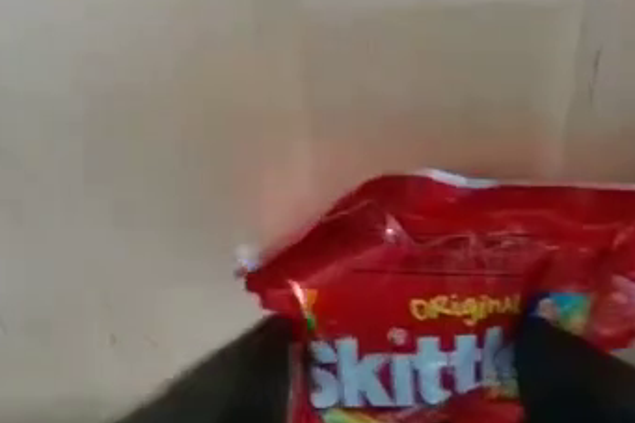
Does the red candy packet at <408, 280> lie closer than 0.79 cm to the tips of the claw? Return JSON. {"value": false}
